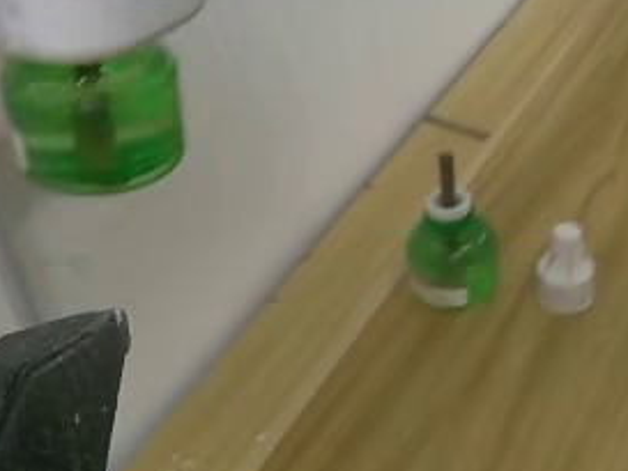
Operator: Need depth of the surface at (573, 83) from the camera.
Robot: Approximately 56 cm
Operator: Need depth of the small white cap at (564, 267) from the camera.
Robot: Approximately 41 cm
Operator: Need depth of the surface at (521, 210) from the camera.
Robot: Approximately 47 cm
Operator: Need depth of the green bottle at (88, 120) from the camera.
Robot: Approximately 21 cm
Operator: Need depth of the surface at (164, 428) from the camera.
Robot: Approximately 40 cm
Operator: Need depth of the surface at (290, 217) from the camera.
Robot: Approximately 45 cm
